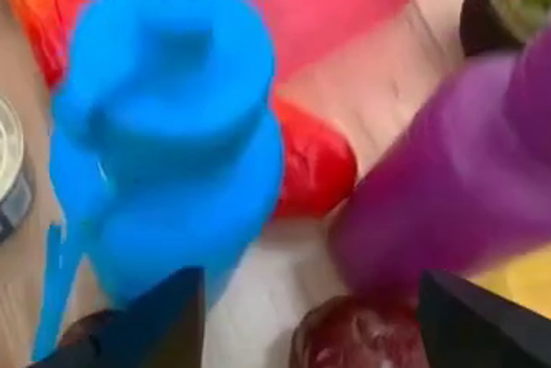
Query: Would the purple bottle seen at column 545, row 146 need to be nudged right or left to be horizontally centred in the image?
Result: left
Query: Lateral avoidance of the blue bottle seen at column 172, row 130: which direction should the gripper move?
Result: right
